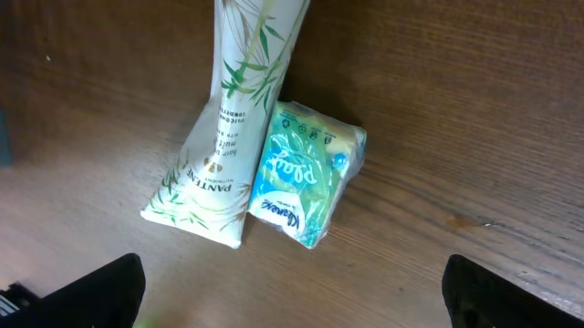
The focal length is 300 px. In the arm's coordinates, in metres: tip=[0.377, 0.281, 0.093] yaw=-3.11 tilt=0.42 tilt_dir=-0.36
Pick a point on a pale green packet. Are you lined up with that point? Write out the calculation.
Pale green packet: pixel (311, 160)
Spot straight below the gripper: (341, 195)
Error right in the picture ≈ -0.016 m
Error up in the picture ≈ 0.019 m
Picture right, in the arm's axes = (cos(yaw), sin(yaw)) = (cos(-3.11), sin(-3.11)) = (-1.000, -0.032)
Picture up, in the arm's axes = (-sin(yaw), cos(yaw)) = (0.032, -1.000)
Move = error right × picture right + error up × picture up = -0.016 × (-1.000, -0.032) + 0.019 × (0.032, -1.000) = (0.017, -0.018) m
Target = tip + move = (0.377, 0.281) + (0.017, -0.018) = (0.394, 0.263) m
Distance to move = √(0.017² + (-0.018)²) = 0.025 m
Lined up (within 0.02 m)? 0.025 ≥ 0.02, so no
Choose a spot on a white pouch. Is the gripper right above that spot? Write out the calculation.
White pouch: pixel (199, 200)
Spot straight below the gripper: (341, 195)
Error right in the picture ≈ -0.087 m
Error up in the picture ≈ -0.014 m
Picture right, in the arm's axes = (cos(yaw), sin(yaw)) = (cos(-3.11), sin(-3.11)) = (-1.000, -0.032)
Picture up, in the arm's axes = (-sin(yaw), cos(yaw)) = (0.032, -1.000)
Move = error right × picture right + error up × picture up = -0.087 × (-1.000, -0.032) + (-0.014) × (0.032, -1.000) = (0.087, 0.017) m
Target = tip + move = (0.377, 0.281) + (0.087, 0.017) = (0.464, 0.298) m
Distance to move = √(0.087² + 0.017²) = 0.089 m
Lined up (within 0.02 m)? 0.089 ≥ 0.02, so no
